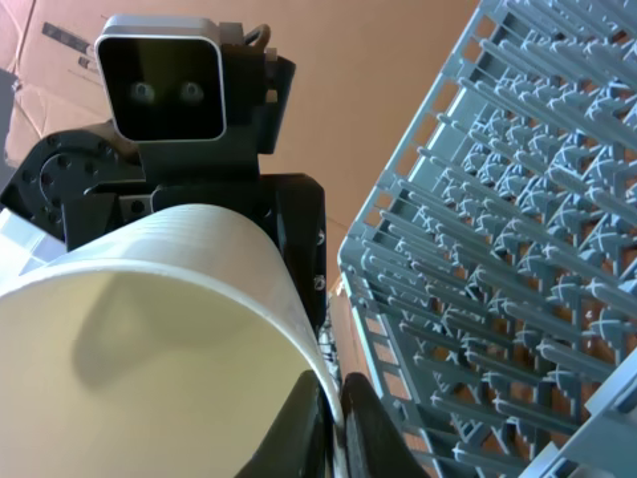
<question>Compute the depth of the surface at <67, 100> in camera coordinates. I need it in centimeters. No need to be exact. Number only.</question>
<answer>73</answer>
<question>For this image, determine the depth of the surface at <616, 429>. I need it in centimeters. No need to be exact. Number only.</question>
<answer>23</answer>
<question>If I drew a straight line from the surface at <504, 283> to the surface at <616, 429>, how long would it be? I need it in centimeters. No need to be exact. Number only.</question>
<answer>20</answer>
